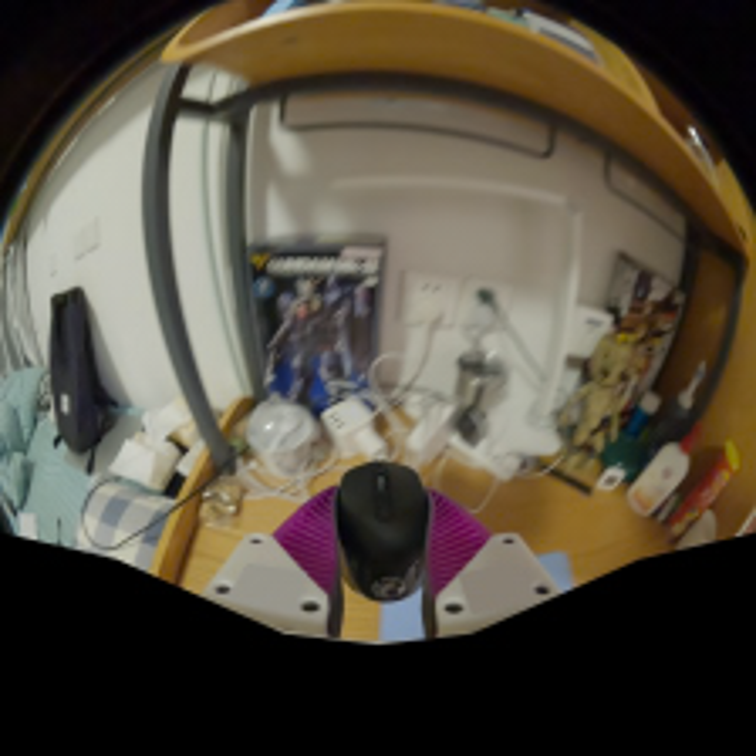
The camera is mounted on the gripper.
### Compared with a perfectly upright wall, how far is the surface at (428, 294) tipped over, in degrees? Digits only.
6

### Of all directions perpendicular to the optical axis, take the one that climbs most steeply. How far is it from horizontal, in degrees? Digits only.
53

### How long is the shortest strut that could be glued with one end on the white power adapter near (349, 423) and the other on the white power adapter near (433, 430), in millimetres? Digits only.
28

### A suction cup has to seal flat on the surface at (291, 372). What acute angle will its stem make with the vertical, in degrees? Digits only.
88

